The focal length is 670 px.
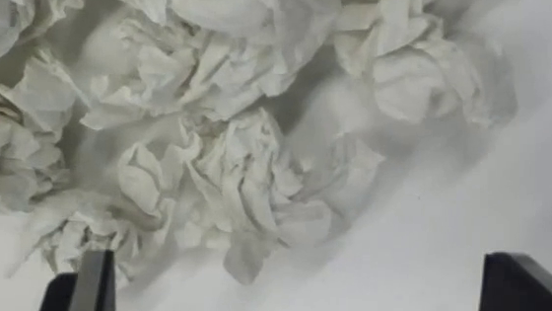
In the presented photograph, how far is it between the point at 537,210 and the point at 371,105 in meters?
0.076

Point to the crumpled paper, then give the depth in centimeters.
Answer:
(182,70), 18.8 centimeters

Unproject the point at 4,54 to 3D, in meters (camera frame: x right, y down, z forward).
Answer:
(-0.081, -0.030, 0.193)

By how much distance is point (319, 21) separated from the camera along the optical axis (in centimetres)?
18.7

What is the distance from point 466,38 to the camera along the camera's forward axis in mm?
203

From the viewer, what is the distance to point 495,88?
0.661ft

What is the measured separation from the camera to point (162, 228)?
9.13 inches

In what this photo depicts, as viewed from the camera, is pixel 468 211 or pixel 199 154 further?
pixel 468 211

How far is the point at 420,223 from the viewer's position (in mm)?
251

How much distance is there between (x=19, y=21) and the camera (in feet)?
0.585

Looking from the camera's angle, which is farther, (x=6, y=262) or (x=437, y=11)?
(x=6, y=262)

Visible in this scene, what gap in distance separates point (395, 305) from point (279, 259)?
50 mm

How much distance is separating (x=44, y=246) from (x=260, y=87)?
93 mm

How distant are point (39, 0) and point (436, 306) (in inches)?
7.12

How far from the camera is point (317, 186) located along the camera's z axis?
0.236 m

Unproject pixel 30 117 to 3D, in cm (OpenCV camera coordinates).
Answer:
(-7.4, -1.2, 19.4)

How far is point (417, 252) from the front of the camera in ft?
0.837

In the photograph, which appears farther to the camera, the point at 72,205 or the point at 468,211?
the point at 468,211
